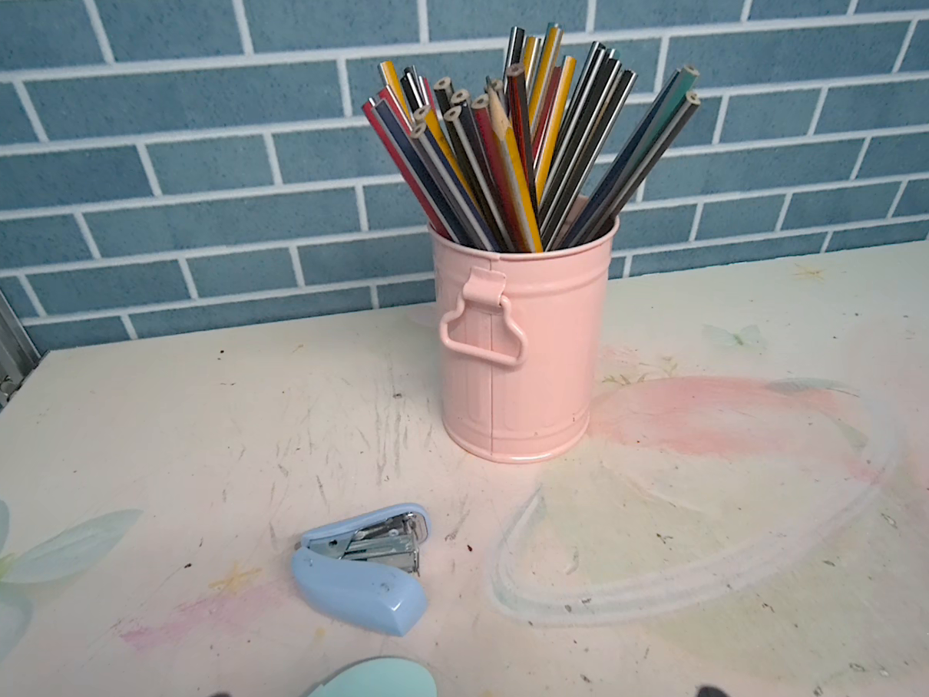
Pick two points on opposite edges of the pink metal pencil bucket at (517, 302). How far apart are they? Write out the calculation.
Actual size ≈ 8.3 cm
Edges: (441, 348), (599, 338)
Apparent size = √((599 − 441)² + (348 − 338)²) = 158 px
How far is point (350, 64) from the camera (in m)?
0.381
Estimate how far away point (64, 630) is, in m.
0.234
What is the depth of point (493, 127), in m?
0.189
